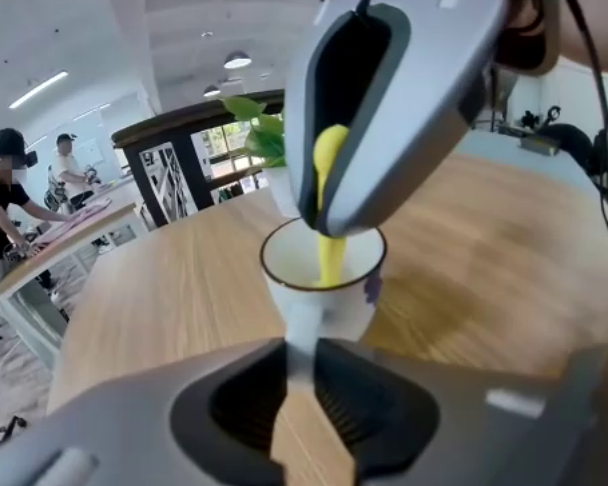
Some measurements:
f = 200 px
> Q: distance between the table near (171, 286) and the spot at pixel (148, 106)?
Best guess: 567.3 centimeters.
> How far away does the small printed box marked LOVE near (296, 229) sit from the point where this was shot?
No small printed box marked LOVE in view, so I can't say.
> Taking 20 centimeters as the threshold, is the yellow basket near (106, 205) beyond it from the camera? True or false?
There isn't a yellow basket in this view.
